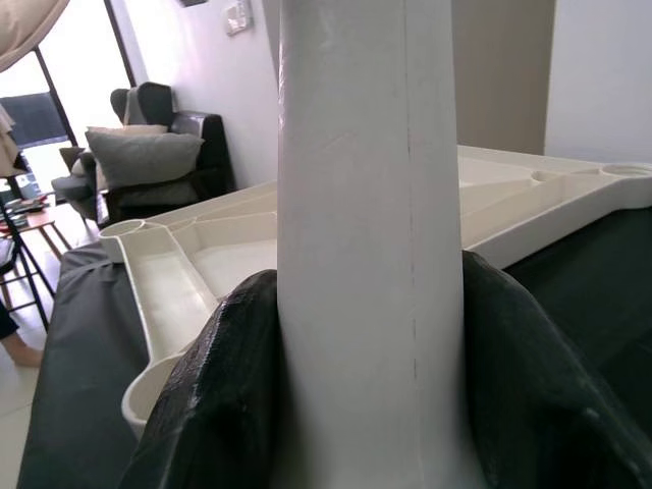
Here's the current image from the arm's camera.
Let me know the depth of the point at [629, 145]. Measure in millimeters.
459 mm or so.

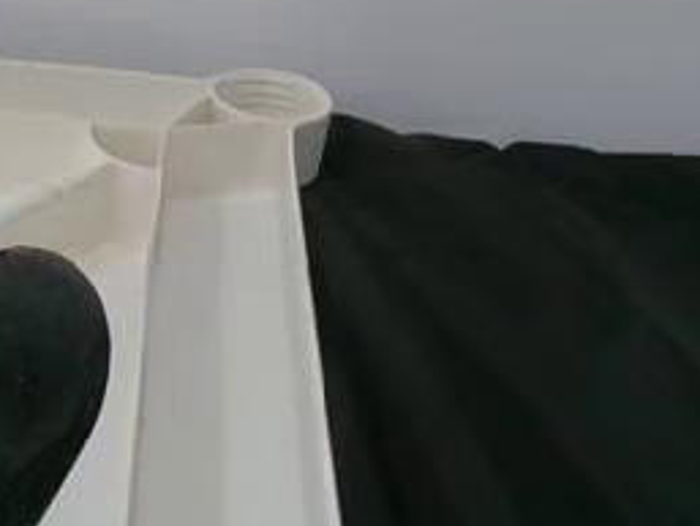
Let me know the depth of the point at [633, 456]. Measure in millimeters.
340 mm or so.

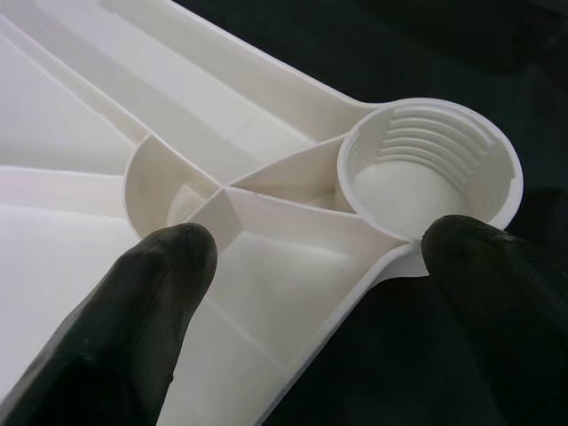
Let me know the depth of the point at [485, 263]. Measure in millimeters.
74 mm or so.

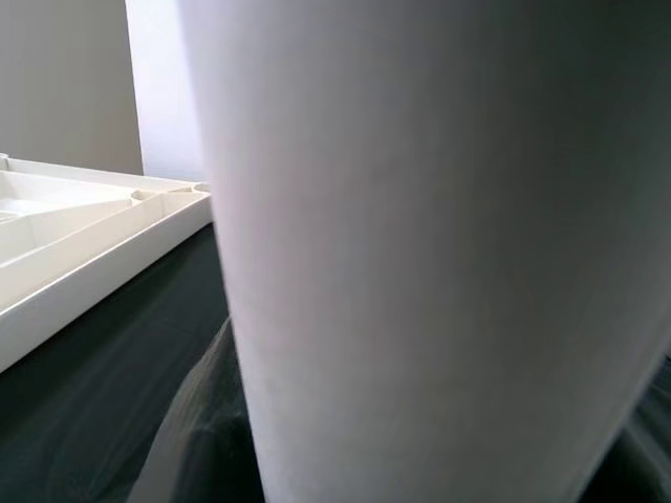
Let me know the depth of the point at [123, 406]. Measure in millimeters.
208 mm or so.

